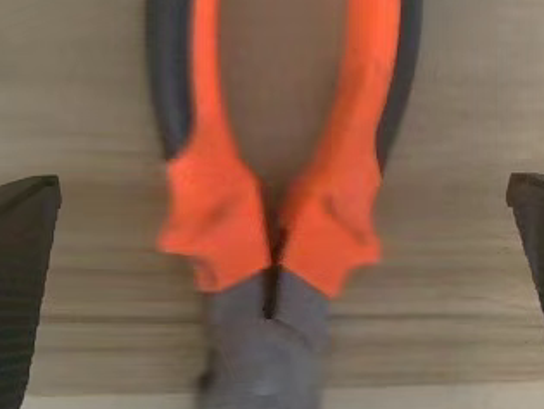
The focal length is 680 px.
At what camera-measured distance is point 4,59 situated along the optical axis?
12.3 centimetres

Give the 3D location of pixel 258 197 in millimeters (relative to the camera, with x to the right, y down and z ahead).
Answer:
(-3, -1, 125)

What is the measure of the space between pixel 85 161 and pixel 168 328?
3.6 centimetres

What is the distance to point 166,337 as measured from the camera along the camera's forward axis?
134mm

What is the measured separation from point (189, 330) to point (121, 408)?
0.064ft

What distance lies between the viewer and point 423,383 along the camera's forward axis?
15.3 centimetres

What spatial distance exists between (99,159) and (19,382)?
54 mm

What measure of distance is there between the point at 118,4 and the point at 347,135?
0.050 m

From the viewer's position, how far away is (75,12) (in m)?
0.124

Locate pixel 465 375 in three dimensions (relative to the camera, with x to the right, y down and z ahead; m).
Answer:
(0.041, 0.036, 0.155)

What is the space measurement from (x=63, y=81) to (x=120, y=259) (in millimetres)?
36

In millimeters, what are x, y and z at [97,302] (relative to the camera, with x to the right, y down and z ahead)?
(-33, 19, 130)

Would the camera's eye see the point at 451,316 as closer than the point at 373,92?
No

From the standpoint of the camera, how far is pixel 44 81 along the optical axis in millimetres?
124

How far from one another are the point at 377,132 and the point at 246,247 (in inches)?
1.26

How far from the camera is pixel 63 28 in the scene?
0.408ft

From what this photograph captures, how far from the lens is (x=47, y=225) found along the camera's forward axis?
0.094 metres

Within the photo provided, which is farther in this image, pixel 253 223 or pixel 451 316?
pixel 451 316

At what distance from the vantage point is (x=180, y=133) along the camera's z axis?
0.120m

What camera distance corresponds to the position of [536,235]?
3.89 inches
